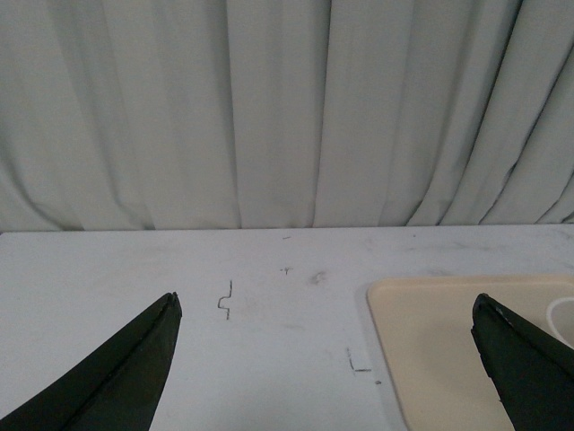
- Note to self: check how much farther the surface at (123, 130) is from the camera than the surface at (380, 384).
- about 13.3 cm
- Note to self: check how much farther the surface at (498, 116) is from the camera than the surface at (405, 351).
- about 9.7 cm
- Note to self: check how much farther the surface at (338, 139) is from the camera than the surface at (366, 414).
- about 17.2 cm
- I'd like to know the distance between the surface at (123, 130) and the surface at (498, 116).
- about 51.6 cm
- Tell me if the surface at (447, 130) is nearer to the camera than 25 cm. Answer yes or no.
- no
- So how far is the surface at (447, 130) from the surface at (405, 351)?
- about 31.1 cm
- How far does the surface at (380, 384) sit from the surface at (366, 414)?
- about 3.7 cm
